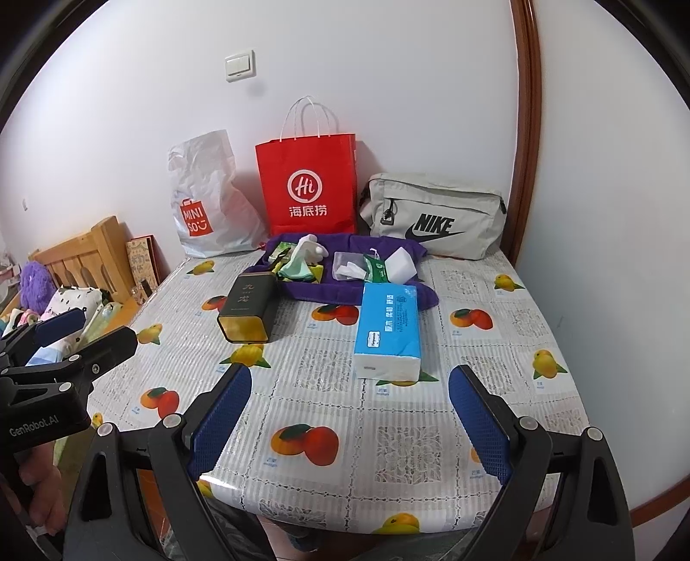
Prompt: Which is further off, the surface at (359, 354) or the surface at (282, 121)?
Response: The surface at (282, 121).

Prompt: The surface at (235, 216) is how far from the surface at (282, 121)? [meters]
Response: Approximately 0.296 metres.

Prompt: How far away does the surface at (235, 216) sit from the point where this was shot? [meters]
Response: Approximately 0.594 metres.

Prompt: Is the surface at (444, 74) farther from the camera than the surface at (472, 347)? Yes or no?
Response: Yes.

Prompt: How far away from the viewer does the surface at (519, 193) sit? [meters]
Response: Approximately 0.642 metres.

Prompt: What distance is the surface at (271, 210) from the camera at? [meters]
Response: Approximately 0.643 metres.

